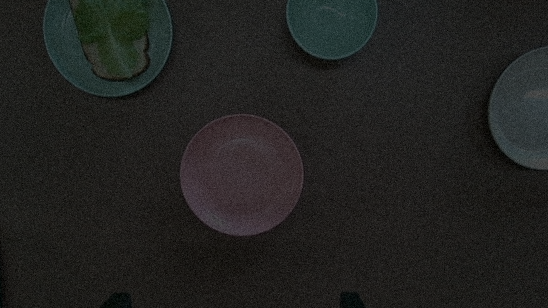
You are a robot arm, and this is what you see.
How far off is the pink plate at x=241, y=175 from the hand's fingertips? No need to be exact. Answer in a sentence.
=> From the fingertips, the distance to the pink plate at x=241, y=175 comes to 43 centimeters.
